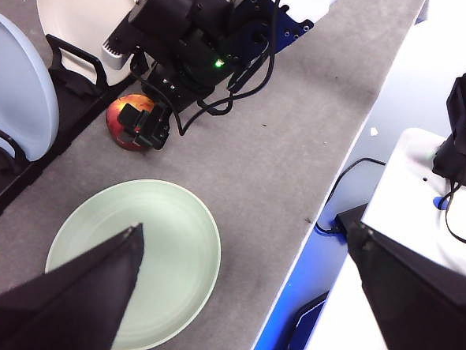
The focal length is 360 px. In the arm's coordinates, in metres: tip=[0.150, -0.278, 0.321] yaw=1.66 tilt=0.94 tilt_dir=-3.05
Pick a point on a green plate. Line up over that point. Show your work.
Green plate: pixel (173, 259)
Going straight down, the gripper lands at: (252, 344)
Error right in the image ≈ -0.095 m
Error up in the image ≈ 0.091 m
Image right, in the arm's axes = (cos(yaw), sin(yaw)) = (cos(1.66), sin(1.66)) = (-0.089, 0.996)
Image up, in the arm's axes = (-sin(yaw), cos(yaw)) = (-0.996, -0.089)
Move = error right * image right + error up * image up = -0.095 * (-0.089, 0.996) + 0.091 * (-0.996, -0.089) = (-0.082, -0.103) m
New position = tip + move = (0.150, -0.278) + (-0.082, -0.103) = (0.068, -0.381) m
Length of the move = sqrt((-0.082)^2 + (-0.103)^2) = 0.132 m
Lined up to begin with (within 0.02 m)? 0.132 >= 0.02, so no
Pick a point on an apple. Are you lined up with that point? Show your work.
Apple: pixel (115, 111)
Going straight down, the gripper lands at: (252, 344)
Error right in the image ≈ -0.177 m
Error up in the image ≈ 0.266 m
Image right, in the arm's axes = (cos(yaw), sin(yaw)) = (cos(1.66), sin(1.66)) = (-0.089, 0.996)
Image up, in the arm's axes = (-sin(yaw), cos(yaw)) = (-0.996, -0.089)
Move = error right * image right + error up * image up = -0.177 * (-0.089, 0.996) + 0.266 * (-0.996, -0.089) = (-0.249, -0.200) m
New position = tip + move = (0.150, -0.278) + (-0.249, -0.200) = (-0.099, -0.478) m
Length of the move = sqrt((-0.249)^2 + (-0.200)^2) = 0.319 m
Lined up (within 0.02 m)? 0.319 >= 0.02, so no
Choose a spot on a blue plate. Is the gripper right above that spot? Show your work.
Blue plate: pixel (17, 81)
Going straight down, the gripper lands at: (252, 344)
Error right in the image ≈ -0.291 m
Error up in the image ≈ 0.284 m
Image right, in the arm's axes = (cos(yaw), sin(yaw)) = (cos(1.66), sin(1.66)) = (-0.089, 0.996)
Image up, in the arm's axes = (-sin(yaw), cos(yaw)) = (-0.996, -0.089)
Move = error right * image right + error up * image up = -0.291 * (-0.089, 0.996) + 0.284 * (-0.996, -0.089) = (-0.257, -0.315) m
New position = tip + move = (0.150, -0.278) + (-0.257, -0.315) = (-0.107, -0.593) m
Length of the move = sqrt((-0.257)^2 + (-0.315)^2) = 0.407 m
Lined up (within 0.02 m)? 0.407 >= 0.02, so no
